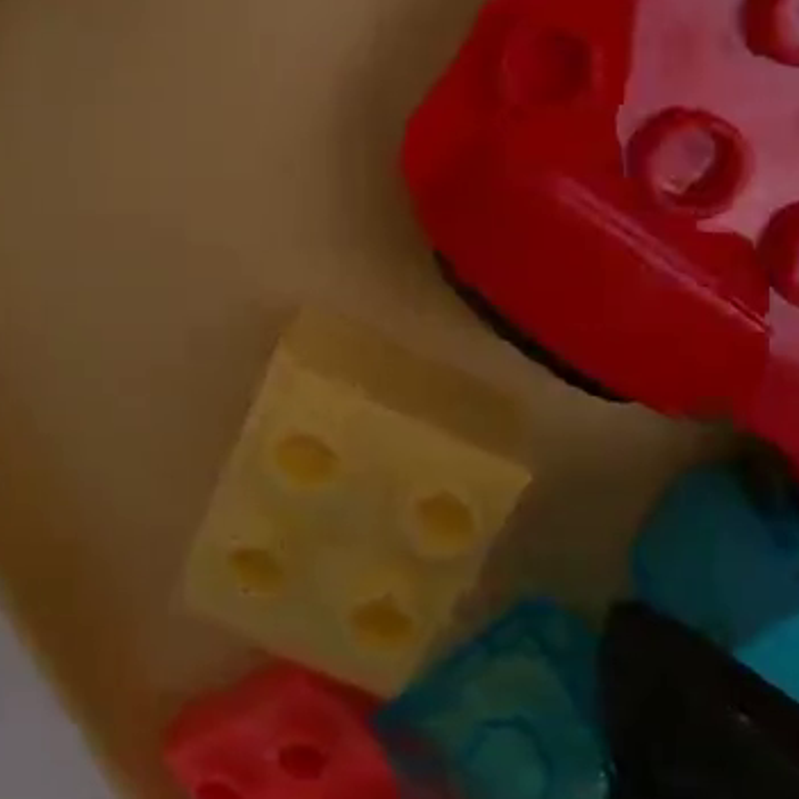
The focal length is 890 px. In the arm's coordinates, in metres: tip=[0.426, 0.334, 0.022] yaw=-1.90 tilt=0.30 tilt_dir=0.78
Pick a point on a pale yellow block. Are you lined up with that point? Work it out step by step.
Pale yellow block: at (338, 506)
Spot straight below the gripper: (323, 557)
Offset right in the picture ≈ 0.002 m
Offset up in the picture ≈ 0.008 m
Picture right, in the arm's axes = (cos(yaw), sin(yaw)) = (cos(-1.90), sin(-1.90)) = (-0.323, -0.946)
Picture up, in the arm's axes = (-sin(yaw), cos(yaw)) = (0.946, -0.323)
Move = offset right × picture right + offset up × picture up = 0.002 × (-0.323, -0.946) + 0.008 × (0.946, -0.323) = (0.007, -0.004) m
New position = tip + move = (0.426, 0.334) + (0.007, -0.004) = (0.433, 0.330) m
Length of the move = √(0.007² + (-0.004)²) = 0.008 m
Lined up (within 0.02 m)? 0.008 < 0.02, so yes
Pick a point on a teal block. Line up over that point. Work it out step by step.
Teal block: at (508, 731)
Spot straight below the gripper: (323, 557)
Offset right in the picture ≈ 0.025 m
Offset up in the picture ≈ -0.029 m
Picture right, in the arm's axes = (cos(yaw), sin(yaw)) = (cos(-1.90), sin(-1.90)) = (-0.323, -0.946)
Picture up, in the arm's axes = (-sin(yaw), cos(yaw)) = (0.946, -0.323)
Move = offset right × picture right + offset up × picture up = 0.025 × (-0.323, -0.946) + (-0.029) × (0.946, -0.323) = (-0.036, -0.014) m
New position = tip + move = (0.426, 0.334) + (-0.036, -0.014) = (0.390, 0.320) m
Length of the move = √((-0.036)² + (-0.014)²) = 0.039 m
Lined up before the move (within 0.02 m)? 0.039 ≥ 0.02, so no
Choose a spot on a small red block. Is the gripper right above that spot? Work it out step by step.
Small red block: at (292, 768)
Spot straight below the gripper: (323, 557)
Offset right in the picture ≈ -0.007 m
Offset up in the picture ≈ -0.041 m
Picture right, in the arm's axes = (cos(yaw), sin(yaw)) = (cos(-1.90), sin(-1.90)) = (-0.323, -0.946)
Picture up, in the arm's axes = (-sin(yaw), cos(yaw)) = (0.946, -0.323)
Move = offset right × picture right + offset up × picture up = -0.007 × (-0.323, -0.946) + (-0.041) × (0.946, -0.323) = (-0.037, 0.020) m
New position = tip + move = (0.426, 0.334) + (-0.037, 0.020) = (0.389, 0.354) m
Length of the move = √((-0.037)² + 0.020²) = 0.042 m
Lined up (within 0.02 m)? 0.042 ≥ 0.02, so no
